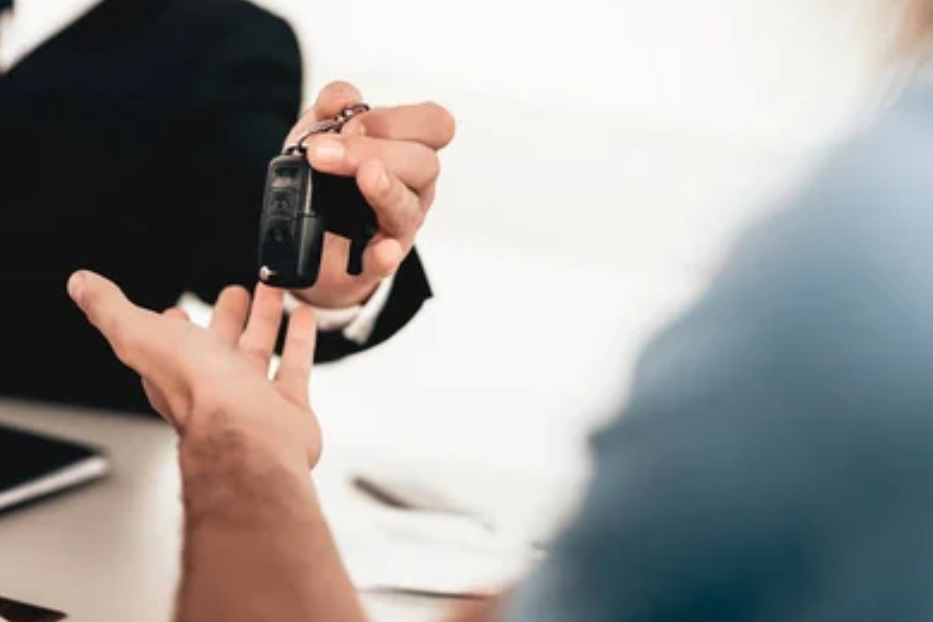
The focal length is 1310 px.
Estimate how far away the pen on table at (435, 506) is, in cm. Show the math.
Edge pixels: (347, 480), (544, 536)
True span: about 15.9 cm
Span in the image = sqrt((544 - 347)^2 + (536 - 480)^2) = 205 px
Distance from the camera = focal length * true span / span in the image = 1310 * 15.9 / 205 = 101.6 cm
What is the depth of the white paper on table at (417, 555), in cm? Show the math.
Edge pixels: (331, 525), (526, 564)
True span: about 13.9 cm
Span in the image = sqrt((526 - 331)^2 + (564 - 525)^2) = 199 px
Distance from the camera = focal length * true span / span in the image = 1310 * 13.9 / 199 = 91.5 cm
